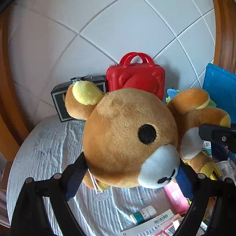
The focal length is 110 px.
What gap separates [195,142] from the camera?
0.339 ft

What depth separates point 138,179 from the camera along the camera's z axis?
7.8 cm

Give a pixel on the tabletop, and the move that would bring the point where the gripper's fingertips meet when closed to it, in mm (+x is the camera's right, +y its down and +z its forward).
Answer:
(52, 149), offset (-289, 85, 270)

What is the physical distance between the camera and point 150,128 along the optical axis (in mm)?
81

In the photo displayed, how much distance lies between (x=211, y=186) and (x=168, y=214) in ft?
0.69

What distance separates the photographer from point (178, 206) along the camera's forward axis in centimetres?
18.4

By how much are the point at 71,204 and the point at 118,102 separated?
0.32m

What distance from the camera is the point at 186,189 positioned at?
0.06 metres

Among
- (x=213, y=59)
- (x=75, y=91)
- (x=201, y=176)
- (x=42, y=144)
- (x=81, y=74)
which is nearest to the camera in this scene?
(x=201, y=176)

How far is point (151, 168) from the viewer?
73mm

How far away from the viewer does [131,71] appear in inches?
17.99

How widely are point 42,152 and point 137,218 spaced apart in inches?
17.01

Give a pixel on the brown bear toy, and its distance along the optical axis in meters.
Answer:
(129, 134), 0.080 meters

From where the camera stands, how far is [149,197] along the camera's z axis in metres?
0.24

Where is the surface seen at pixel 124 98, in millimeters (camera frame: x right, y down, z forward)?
(5, -16, 91)

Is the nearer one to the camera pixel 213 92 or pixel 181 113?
pixel 181 113

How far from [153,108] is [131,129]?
2.5 centimetres

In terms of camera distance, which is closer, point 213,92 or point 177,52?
point 213,92

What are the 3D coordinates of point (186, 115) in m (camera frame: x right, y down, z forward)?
(0.078, -0.004, 0.110)
